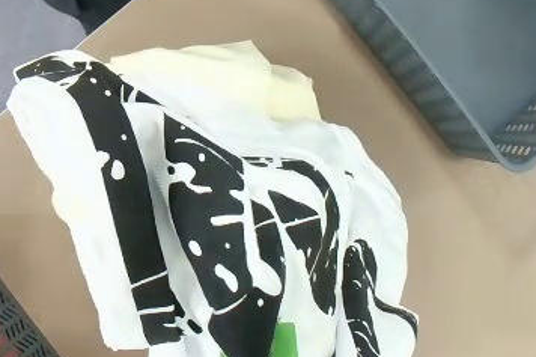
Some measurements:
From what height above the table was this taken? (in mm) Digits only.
528
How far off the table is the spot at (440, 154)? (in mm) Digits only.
0
